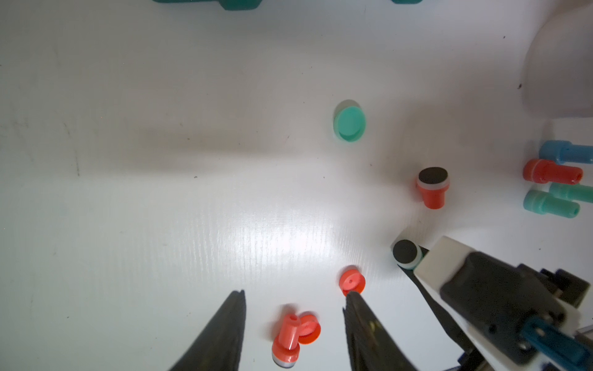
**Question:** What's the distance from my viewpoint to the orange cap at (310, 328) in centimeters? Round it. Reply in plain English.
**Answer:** I'd estimate 21 centimetres.

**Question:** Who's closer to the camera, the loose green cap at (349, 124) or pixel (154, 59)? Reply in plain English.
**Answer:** Pixel (154, 59), it seems.

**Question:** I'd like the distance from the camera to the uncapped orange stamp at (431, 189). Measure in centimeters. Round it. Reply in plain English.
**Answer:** 19 centimetres or so.

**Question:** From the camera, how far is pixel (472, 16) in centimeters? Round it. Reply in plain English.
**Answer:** Its depth is about 18 centimetres.

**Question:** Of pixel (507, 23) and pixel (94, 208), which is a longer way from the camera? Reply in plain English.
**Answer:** Pixel (507, 23) is the more distant one.

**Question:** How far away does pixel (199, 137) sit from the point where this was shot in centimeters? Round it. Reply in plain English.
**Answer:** 15 centimetres from the camera.

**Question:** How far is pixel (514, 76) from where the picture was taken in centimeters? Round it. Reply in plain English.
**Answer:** Maybe 21 centimetres.

